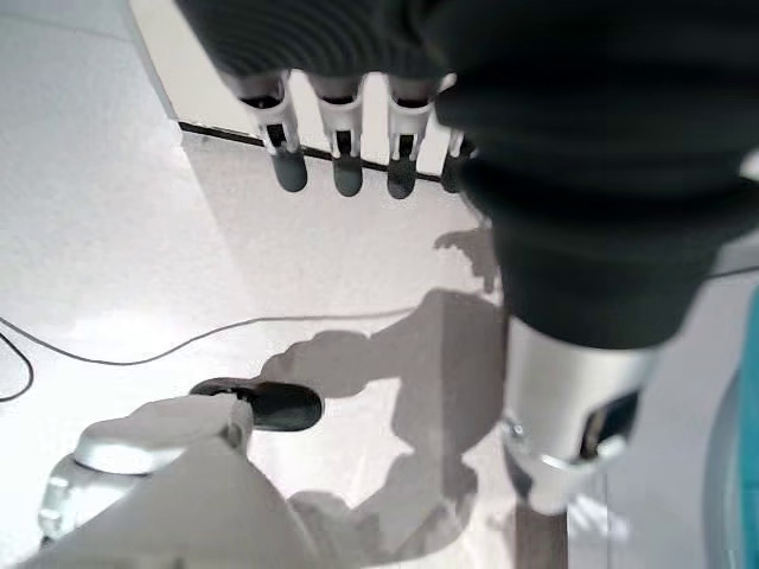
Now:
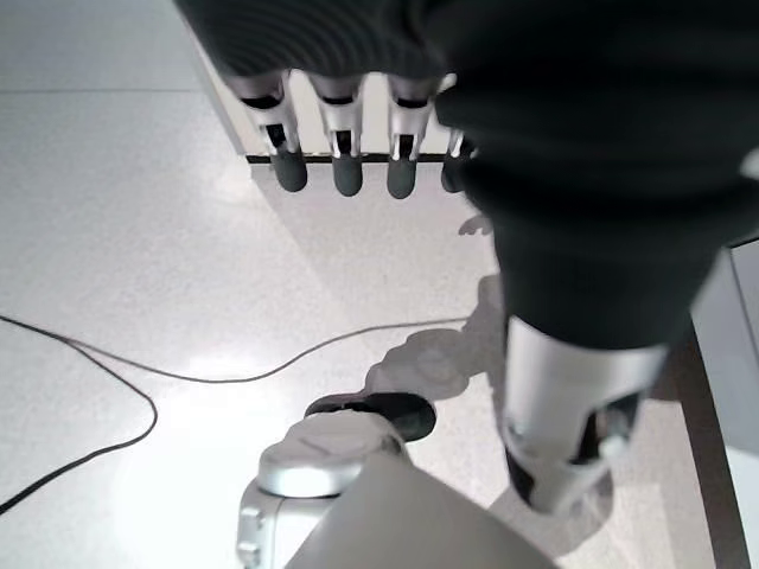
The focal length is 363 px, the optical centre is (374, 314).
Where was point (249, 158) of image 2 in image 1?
[182, 125]
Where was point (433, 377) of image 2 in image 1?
[331, 374]
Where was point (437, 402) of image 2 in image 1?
[328, 398]
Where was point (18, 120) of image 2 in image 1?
out of view
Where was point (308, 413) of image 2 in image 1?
[192, 392]
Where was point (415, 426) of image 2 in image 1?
[299, 418]
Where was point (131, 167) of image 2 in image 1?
[50, 108]
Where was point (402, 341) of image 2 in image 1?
[309, 337]
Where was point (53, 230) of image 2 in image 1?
out of view
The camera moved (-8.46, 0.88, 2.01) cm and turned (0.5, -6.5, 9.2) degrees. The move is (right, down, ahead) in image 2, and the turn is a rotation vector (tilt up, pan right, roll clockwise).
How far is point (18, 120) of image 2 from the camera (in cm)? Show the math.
Match in image 1: out of view, so can't triangulate
Depth by eye ≈ 72.2 cm
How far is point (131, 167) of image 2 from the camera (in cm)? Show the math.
Match in image 1: (50, 108)
Lens distortion: small
Without the rotation = (50, 108) rotated by (-0.5, 6.5, -9.2) degrees = (94, 177)
Parallax in x = 94 - 131 = -37 px
Pixels from centre = 94 - 374 = -280 px
Depth = (focal length * move right - pixels from centre * move ahead) / parallax = (363 * (-8.46) - (-280) * 2.01) / (-37) = (-3070.98 - (-562.8)) / (-37) = -2508.18 / (-37) = 67.8 cm
